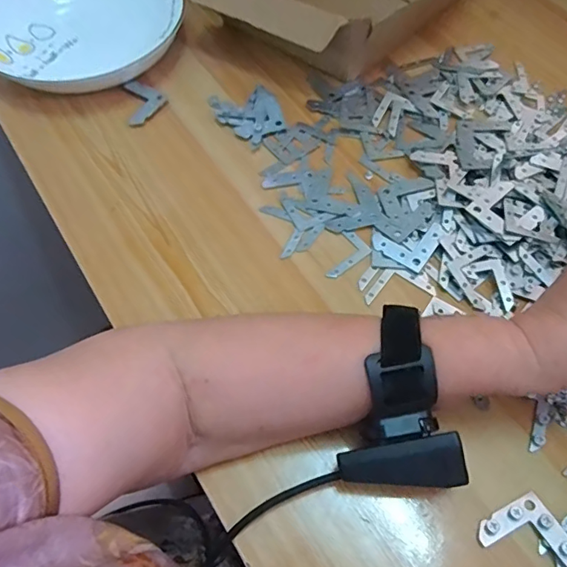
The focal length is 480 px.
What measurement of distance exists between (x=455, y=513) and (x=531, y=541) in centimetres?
4.5

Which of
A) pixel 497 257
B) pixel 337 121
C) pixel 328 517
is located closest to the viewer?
pixel 328 517

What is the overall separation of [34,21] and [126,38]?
0.322 ft

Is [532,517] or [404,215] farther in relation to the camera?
[404,215]

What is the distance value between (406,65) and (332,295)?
0.281 metres

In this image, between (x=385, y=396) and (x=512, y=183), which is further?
(x=512, y=183)

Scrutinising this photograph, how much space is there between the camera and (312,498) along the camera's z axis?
291 mm

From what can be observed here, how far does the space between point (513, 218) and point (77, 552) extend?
0.352 m

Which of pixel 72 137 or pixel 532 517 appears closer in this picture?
pixel 532 517

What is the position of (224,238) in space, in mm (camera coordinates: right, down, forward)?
(-46, -35, 392)

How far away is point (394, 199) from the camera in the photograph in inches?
15.84

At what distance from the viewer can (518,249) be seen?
0.361 meters

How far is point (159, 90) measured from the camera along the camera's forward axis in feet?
1.629

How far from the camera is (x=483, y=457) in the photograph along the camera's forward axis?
0.971 feet

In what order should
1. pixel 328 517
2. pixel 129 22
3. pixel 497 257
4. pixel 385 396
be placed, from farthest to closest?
pixel 129 22 → pixel 497 257 → pixel 328 517 → pixel 385 396

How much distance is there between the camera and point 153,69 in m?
0.506

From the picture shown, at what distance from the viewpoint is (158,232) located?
40.3 centimetres

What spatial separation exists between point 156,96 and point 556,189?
14.63 inches

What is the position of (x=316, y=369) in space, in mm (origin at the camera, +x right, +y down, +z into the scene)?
(18, 47, 258)

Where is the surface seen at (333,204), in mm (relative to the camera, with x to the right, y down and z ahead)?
(42, -65, 404)

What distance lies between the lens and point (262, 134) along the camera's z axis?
0.452 meters

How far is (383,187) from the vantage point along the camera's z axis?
1.353ft

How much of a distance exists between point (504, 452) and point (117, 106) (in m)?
0.450
